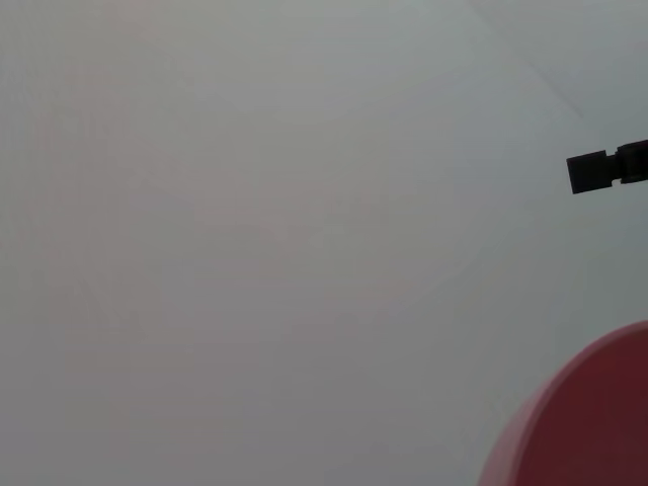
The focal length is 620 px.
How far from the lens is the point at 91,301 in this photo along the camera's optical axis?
44.0 centimetres

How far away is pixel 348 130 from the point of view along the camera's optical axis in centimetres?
57.7

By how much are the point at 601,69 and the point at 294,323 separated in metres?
0.434

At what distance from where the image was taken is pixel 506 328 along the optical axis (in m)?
0.515

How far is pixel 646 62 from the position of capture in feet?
2.111

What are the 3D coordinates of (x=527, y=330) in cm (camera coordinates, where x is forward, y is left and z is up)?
(51.6, -17.4, -7.1)

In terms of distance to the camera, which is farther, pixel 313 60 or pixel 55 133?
pixel 313 60

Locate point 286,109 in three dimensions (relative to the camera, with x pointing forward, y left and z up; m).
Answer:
(0.561, 0.028, 0.124)

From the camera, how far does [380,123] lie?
588 mm

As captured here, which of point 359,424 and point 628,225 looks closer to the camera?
point 359,424

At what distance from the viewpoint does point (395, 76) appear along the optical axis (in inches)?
24.18

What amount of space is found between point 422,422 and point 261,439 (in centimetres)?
12.2

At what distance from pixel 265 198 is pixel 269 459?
21.0 centimetres

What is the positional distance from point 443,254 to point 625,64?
306 mm

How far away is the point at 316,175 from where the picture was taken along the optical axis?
1.803ft

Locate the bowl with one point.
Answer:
(591, 425)

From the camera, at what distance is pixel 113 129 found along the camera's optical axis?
1.628ft

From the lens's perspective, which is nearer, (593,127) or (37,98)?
(37,98)
